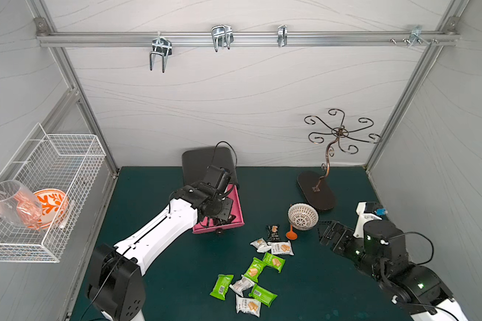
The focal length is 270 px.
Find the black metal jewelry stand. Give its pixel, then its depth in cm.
(321, 198), 111.0 cm
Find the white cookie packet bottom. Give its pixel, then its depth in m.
(247, 305), 0.827 m
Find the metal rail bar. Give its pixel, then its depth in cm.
(441, 40), 80.8 cm
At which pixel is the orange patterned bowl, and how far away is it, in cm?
(54, 203), 68.6 cm
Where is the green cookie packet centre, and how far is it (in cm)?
(253, 272), 91.1 cm
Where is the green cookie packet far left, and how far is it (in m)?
(219, 290), 0.856 m
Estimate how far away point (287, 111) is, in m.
1.093
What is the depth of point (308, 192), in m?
1.138
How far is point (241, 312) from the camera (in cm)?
82.7
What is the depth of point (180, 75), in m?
0.926
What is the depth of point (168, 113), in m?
1.058
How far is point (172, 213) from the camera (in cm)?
56.3
